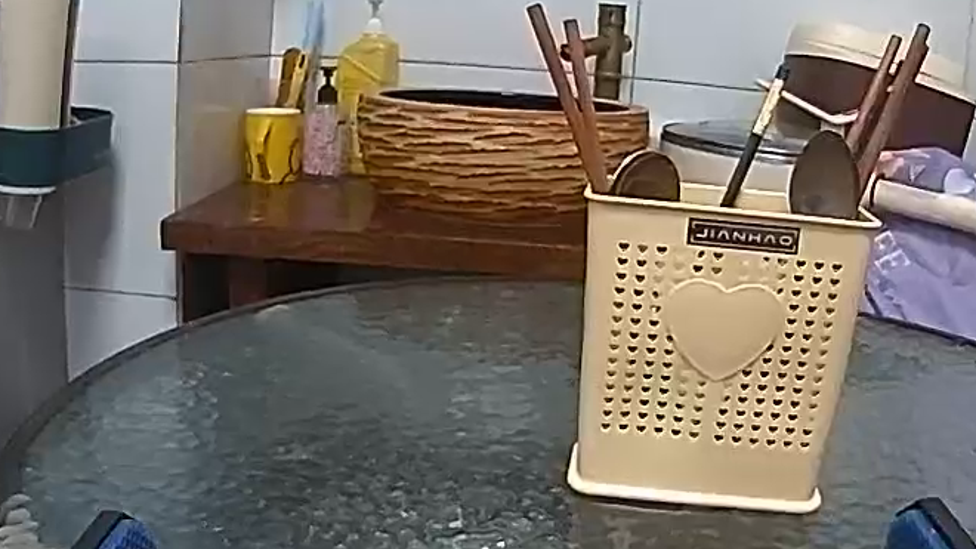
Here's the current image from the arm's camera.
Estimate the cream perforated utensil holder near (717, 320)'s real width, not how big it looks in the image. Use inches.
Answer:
roughly 5.1 in
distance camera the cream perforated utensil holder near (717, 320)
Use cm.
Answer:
Estimated at 42.5 cm.
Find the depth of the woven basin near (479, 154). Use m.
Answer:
Depth: 1.038 m.
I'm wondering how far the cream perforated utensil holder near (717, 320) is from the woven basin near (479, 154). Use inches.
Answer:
That's roughly 25.4 in.
